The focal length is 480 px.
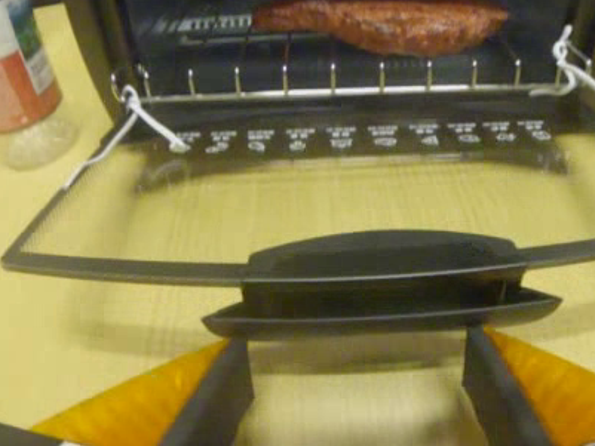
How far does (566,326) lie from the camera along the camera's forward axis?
186 mm

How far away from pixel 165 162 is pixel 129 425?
0.212 m

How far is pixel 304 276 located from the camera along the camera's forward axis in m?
0.140

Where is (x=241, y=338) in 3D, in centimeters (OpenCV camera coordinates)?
(-1.9, 4.4, 15.4)

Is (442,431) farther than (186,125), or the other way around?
(186,125)

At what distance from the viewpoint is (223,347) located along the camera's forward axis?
5.93 inches

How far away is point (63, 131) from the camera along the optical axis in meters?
0.298

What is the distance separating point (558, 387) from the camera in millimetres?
105

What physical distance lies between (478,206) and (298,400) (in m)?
0.145

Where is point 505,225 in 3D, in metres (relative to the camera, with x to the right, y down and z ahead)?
(0.106, 0.005, 0.228)

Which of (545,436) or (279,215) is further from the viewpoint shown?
(279,215)

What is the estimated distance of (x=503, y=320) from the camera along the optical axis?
0.144 m

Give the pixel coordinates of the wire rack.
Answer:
(327,74)

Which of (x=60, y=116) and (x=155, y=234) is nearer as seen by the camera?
(x=155, y=234)

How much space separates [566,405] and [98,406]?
11.6cm

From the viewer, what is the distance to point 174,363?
13.8 centimetres

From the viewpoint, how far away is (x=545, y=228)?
8.73 inches

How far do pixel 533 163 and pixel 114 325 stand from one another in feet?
0.812
